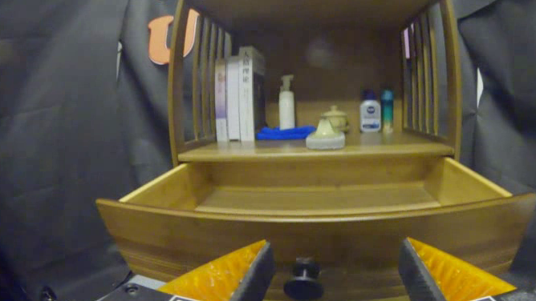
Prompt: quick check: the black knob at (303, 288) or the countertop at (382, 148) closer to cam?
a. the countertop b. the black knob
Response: b.

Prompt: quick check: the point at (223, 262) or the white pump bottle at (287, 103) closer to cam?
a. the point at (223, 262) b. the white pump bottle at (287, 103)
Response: a.

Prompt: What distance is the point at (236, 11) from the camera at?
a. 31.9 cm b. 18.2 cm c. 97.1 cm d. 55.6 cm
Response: d.

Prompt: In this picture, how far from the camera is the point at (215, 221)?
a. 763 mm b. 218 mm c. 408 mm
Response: b.

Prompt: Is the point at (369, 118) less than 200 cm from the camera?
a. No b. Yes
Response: b.

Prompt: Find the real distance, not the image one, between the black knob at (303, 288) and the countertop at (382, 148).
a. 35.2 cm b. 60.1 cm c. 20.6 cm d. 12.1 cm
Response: a.

